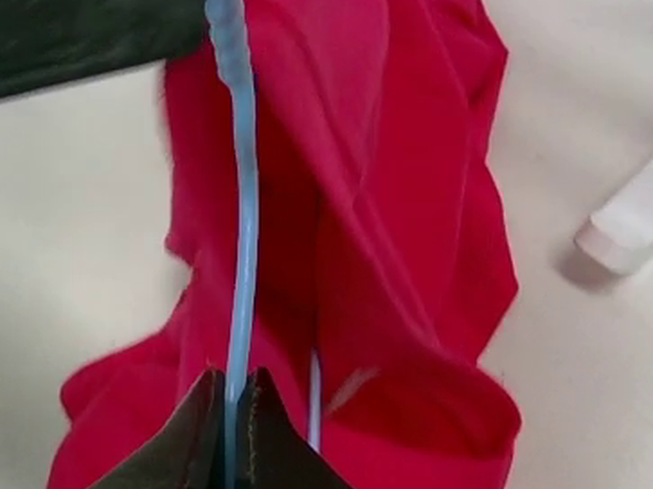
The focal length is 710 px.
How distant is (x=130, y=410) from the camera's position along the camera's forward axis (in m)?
0.383

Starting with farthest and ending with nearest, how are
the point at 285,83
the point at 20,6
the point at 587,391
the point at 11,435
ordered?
1. the point at 11,435
2. the point at 587,391
3. the point at 285,83
4. the point at 20,6

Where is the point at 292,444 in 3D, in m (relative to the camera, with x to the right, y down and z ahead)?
(-0.005, 0.029, 0.100)

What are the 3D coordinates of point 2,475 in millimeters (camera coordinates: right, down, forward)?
(-201, 143, 416)

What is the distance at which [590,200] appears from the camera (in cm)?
38.9

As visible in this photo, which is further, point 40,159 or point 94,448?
point 40,159

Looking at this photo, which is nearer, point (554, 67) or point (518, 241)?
point (518, 241)

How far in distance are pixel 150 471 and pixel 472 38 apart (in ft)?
1.296

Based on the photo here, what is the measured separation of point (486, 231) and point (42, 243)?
0.315 metres

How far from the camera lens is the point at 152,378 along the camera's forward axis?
388 millimetres

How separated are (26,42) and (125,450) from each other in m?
0.303

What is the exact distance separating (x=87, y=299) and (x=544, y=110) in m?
0.308

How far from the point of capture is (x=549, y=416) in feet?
1.115

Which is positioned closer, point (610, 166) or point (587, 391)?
point (587, 391)

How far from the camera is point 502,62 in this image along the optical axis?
0.440 m

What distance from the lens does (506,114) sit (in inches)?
17.01

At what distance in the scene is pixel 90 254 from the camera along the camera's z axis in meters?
0.484

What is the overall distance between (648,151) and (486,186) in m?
0.085

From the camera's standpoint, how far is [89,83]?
22.73 inches

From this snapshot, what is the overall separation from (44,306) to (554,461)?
33.7 centimetres

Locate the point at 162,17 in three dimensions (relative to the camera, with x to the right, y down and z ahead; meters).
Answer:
(-0.026, -0.036, 0.112)

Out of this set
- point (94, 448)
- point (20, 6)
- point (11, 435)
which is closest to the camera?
point (20, 6)

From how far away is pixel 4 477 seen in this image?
41.5cm
